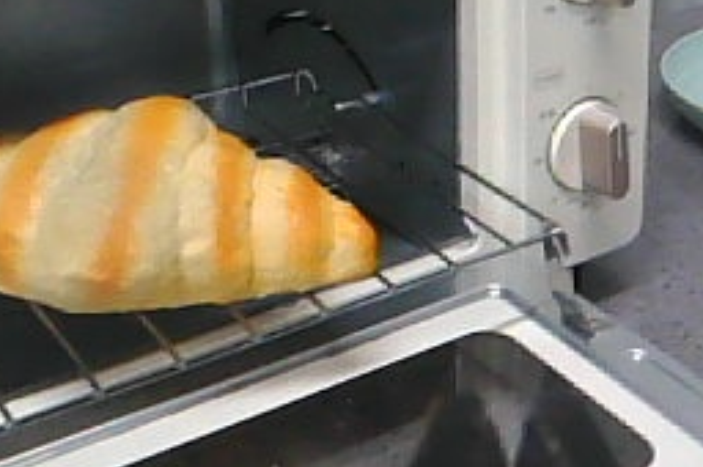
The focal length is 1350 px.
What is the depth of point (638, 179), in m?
0.516
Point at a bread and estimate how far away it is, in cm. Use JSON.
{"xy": [138, 204], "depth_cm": 38.4}
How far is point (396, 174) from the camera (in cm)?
53.9
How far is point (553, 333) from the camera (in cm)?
46.2
